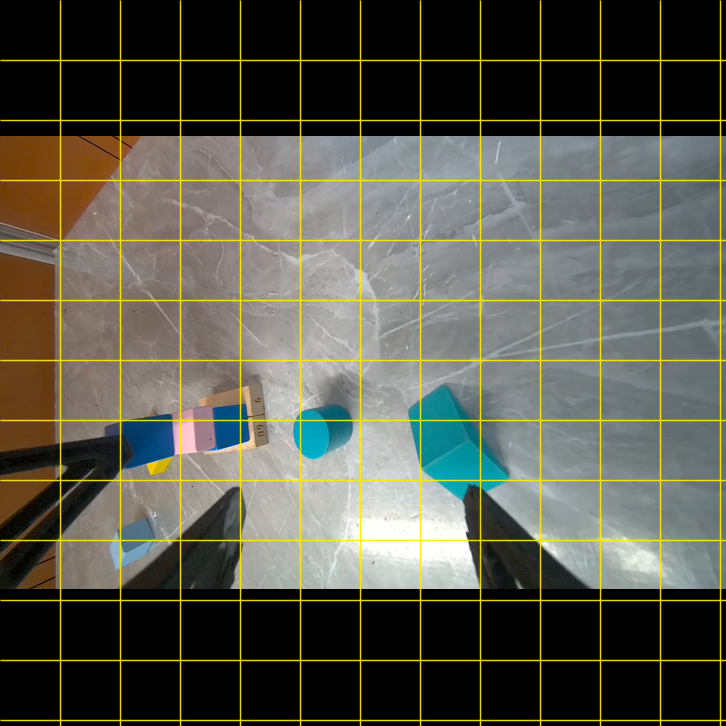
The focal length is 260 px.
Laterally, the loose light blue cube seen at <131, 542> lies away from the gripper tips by 26.0 centimeters left.
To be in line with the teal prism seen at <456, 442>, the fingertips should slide 5.2 centimeters right.
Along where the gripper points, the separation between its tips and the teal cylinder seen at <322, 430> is 6.3 centimeters.
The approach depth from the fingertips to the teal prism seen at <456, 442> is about 3.2 centimeters.
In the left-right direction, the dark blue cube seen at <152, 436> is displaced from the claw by 14.1 centimeters left.
